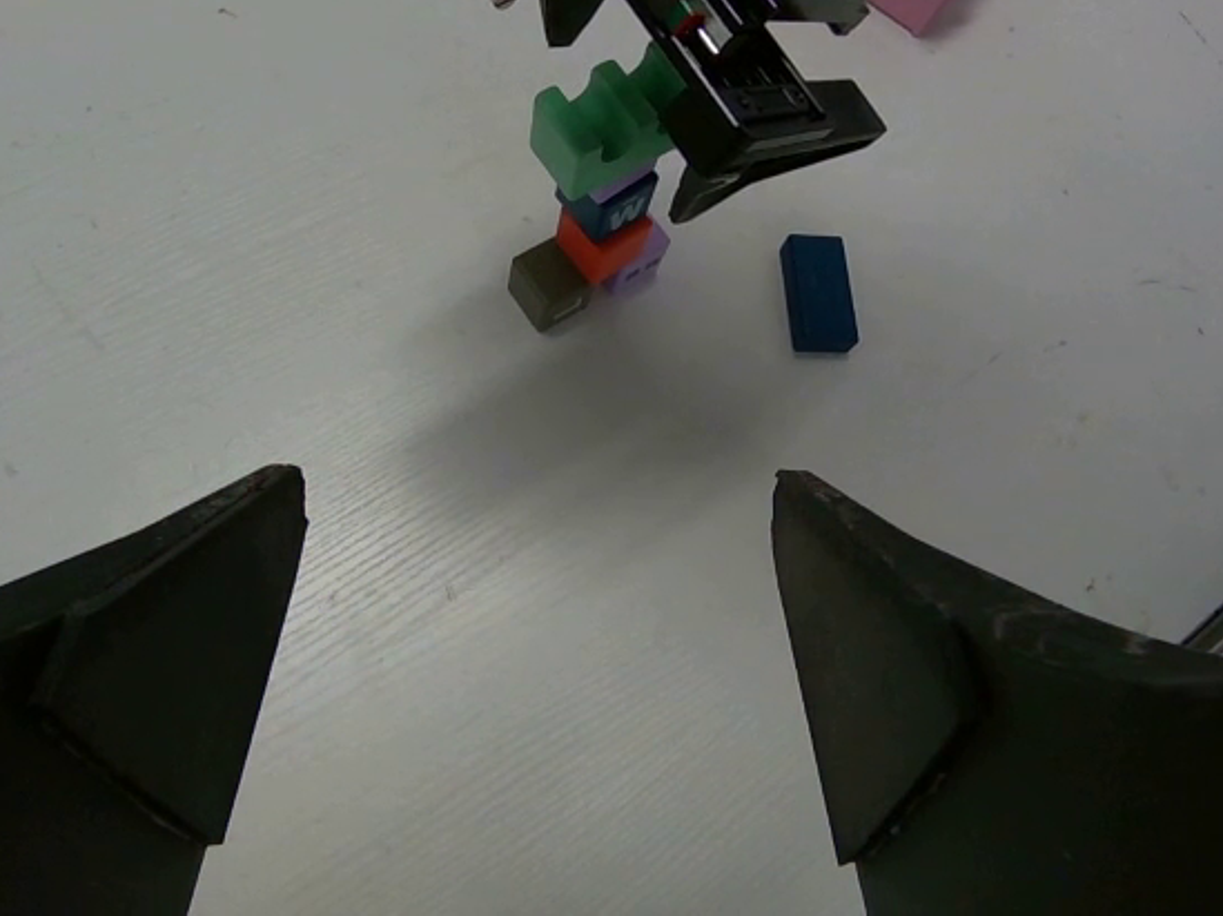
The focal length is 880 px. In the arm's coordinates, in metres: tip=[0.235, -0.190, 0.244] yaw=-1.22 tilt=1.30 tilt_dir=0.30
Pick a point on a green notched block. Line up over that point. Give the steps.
Green notched block: pixel (604, 134)
Spot straight below the gripper: (457, 653)
Gap right in the picture: about 0.036 m
Gap up in the picture: about 0.167 m
Picture right, in the arm's axes = (cos(yaw), sin(yaw)) = (cos(-1.22), sin(-1.22)) = (0.344, -0.939)
Picture up, in the arm's axes = (-sin(yaw), cos(yaw)) = (0.939, 0.344)
Move = gap right * picture right + gap up * picture up = 0.036 * (0.344, -0.939) + 0.167 * (0.939, 0.344) = (0.169, 0.024) m
Goal = tip + move = (0.235, -0.190) + (0.169, 0.024) = (0.404, -0.166) m
Length of the move = sqrt(0.169^2 + 0.024^2) = 0.171 m
Lined up before moving (within 0.02 m)? 0.171 >= 0.02, so no
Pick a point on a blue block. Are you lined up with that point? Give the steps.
Blue block: pixel (811, 259)
Spot straight below the gripper: (457, 653)
Gap right in the picture: about 0.166 m
Gap up in the picture: about 0.193 m
Picture right, in the arm's axes = (cos(yaw), sin(yaw)) = (cos(-1.22), sin(-1.22)) = (0.344, -0.939)
Picture up, in the arm's axes = (-sin(yaw), cos(yaw)) = (0.939, 0.344)
Move = gap right * picture right + gap up * picture up = 0.166 * (0.344, -0.939) + 0.193 * (0.939, 0.344) = (0.238, -0.089) m
Goal = tip + move = (0.235, -0.190) + (0.238, -0.089) = (0.473, -0.279) m
Length of the move = sqrt(0.238^2 + (-0.089)^2) = 0.254 m
Lined up (within 0.02 m)? 0.254 >= 0.02, so no
